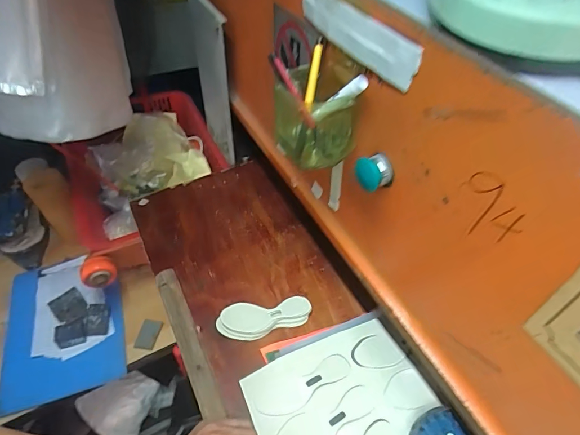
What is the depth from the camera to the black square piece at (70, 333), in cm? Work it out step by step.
Edge pixels: (54, 340), (85, 330)
Actual size parallel to the image plane ≈ 6.6 cm
Apparent size = sqrt((85 - 54)^2 + (340 - 330)^2) = 33 px
Focal length ≈ 390 px
Depth = focal length * actual size / apparent size = 390 * 6.6 / 33 = 78.0 cm
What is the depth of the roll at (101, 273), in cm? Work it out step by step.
Edge pixels: (79, 271), (117, 271)
Actual size parallel to the image plane ≈ 7.1 cm
Apparent size = 117 - 79 = 38 px
Depth = focal length * actual size / apparent size = 390 * 7.1 / 38 = 72.9 cm
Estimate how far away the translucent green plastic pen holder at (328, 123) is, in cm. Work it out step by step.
Edge pixels: (307, 65), (307, 169)
Actual size parallel to the image plane ≈ 11.9 cm
Apparent size = 169 - 65 = 104 px
Depth = focal length * actual size / apparent size = 390 * 11.9 / 104 = 44.6 cm
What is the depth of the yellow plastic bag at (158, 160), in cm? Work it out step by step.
Edge pixels: (100, 173), (176, 116)
Actual size parallel to the image plane ≈ 25.6 cm
Apparent size = sqrt((176 - 100)^2 + (173 - 116)^2) = 95 px
Depth = focal length * actual size / apparent size = 390 * 25.6 / 95 = 105.1 cm
